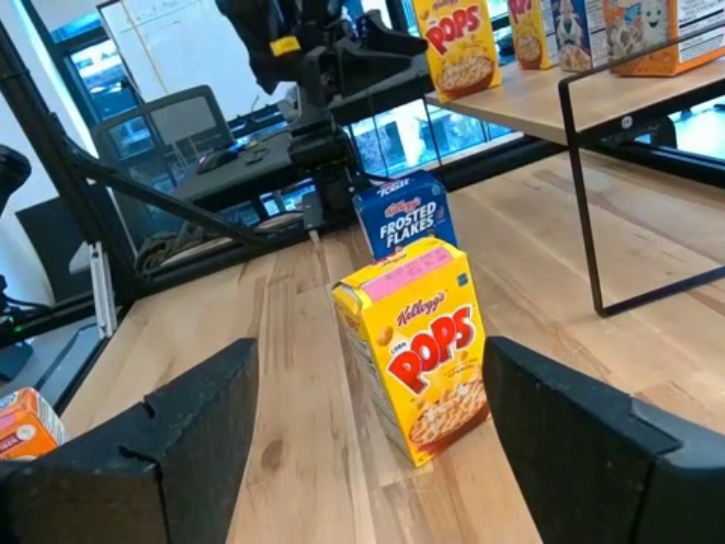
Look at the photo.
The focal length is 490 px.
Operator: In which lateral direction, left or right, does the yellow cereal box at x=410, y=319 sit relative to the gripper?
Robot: right
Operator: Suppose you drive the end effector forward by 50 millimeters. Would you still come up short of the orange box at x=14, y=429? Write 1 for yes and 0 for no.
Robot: 1
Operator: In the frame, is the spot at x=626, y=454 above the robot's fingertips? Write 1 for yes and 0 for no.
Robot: 0
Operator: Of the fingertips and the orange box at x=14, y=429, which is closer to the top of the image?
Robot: the fingertips
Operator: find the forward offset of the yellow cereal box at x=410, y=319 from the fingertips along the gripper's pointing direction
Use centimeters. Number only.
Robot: 15.3
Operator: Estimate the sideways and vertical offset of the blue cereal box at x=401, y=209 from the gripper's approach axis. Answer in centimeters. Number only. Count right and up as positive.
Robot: 4.8, -4.0
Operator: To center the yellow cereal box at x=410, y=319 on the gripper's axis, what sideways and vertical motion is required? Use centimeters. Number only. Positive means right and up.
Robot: 3.3, -6.5
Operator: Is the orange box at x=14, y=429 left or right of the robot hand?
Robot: left
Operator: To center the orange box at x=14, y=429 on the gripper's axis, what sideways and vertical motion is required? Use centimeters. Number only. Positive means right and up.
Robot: -19.3, -12.6
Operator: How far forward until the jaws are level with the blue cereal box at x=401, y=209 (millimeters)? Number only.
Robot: 314
